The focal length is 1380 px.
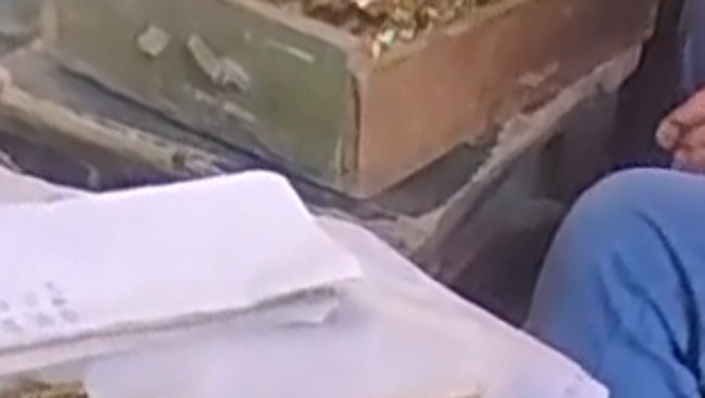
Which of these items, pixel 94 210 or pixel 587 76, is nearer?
pixel 94 210

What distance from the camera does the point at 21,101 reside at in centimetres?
111.4

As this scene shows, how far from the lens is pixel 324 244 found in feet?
2.068

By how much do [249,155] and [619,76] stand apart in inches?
15.88

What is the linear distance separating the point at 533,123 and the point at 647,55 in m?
0.214

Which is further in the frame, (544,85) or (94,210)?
(544,85)

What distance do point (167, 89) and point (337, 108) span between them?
0.174 m

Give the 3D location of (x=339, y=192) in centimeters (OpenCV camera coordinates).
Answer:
(-0.9, -0.5, 100.2)

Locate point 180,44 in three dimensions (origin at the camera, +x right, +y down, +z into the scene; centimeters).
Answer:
(-13.1, -11.8, 105.0)

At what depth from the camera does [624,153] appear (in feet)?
4.328

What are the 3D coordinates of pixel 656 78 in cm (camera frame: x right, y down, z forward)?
(28.5, -11.3, 130.1)

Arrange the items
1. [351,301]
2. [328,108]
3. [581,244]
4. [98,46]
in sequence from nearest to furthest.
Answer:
1. [351,301]
2. [581,244]
3. [328,108]
4. [98,46]

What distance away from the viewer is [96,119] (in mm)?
1096

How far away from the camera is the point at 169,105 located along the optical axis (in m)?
1.088

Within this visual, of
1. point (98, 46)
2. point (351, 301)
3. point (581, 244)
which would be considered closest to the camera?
point (351, 301)

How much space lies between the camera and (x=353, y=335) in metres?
0.606

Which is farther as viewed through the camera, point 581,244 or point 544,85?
point 544,85

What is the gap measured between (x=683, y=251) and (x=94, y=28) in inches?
20.14

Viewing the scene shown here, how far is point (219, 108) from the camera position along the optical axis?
1.056 m

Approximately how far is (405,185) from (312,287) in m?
0.418

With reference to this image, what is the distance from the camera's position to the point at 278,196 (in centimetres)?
67.0

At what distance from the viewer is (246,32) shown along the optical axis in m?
1.009

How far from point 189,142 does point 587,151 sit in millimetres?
403
